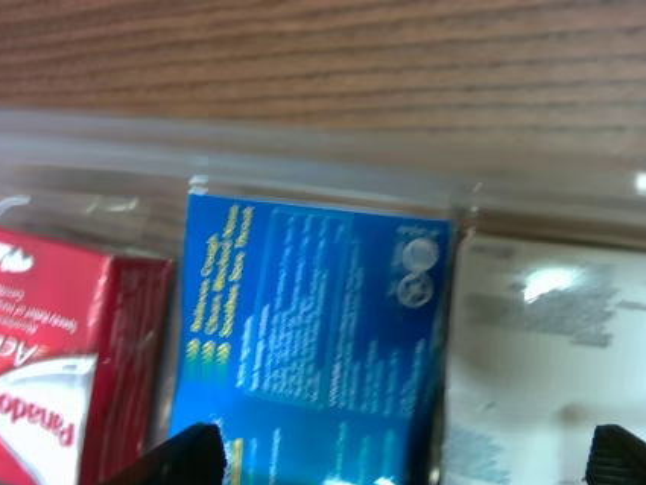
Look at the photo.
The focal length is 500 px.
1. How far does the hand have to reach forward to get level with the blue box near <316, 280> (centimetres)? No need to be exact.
5 cm
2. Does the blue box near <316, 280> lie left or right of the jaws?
Left
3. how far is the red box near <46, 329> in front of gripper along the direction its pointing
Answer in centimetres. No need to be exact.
6 cm
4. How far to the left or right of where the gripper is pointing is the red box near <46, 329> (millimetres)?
Left 115 mm
